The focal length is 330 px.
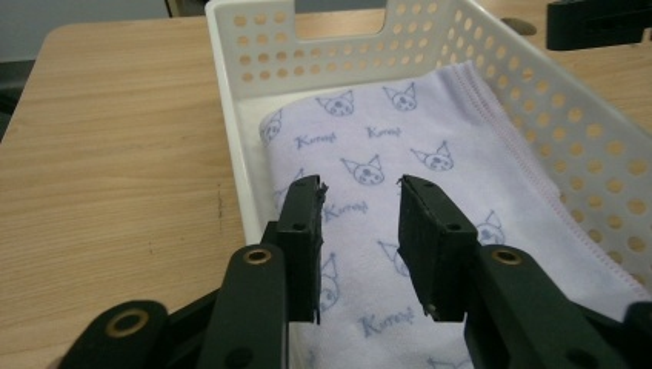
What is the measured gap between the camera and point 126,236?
0.207m

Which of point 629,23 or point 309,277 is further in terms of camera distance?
point 629,23

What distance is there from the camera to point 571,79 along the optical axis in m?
0.204

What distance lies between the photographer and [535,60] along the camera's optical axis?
8.72 inches

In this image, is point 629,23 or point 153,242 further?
point 153,242

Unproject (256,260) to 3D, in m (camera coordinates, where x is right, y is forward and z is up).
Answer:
(-0.015, 0.072, -0.016)

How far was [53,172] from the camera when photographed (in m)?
0.234

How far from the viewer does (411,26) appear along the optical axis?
296mm

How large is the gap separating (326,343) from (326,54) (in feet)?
0.760

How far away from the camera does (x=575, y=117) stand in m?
0.203

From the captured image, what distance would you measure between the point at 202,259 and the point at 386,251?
0.110 meters

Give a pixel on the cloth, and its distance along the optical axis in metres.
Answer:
[400, 140], 0.237 metres

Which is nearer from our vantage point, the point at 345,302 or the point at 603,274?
the point at 345,302

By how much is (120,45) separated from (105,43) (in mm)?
16

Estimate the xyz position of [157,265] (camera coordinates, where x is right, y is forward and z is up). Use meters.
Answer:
(-0.100, 0.197, -0.048)

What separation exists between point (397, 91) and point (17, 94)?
1490 mm

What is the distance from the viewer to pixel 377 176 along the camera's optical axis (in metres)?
0.212

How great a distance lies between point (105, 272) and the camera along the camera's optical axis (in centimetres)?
19.2
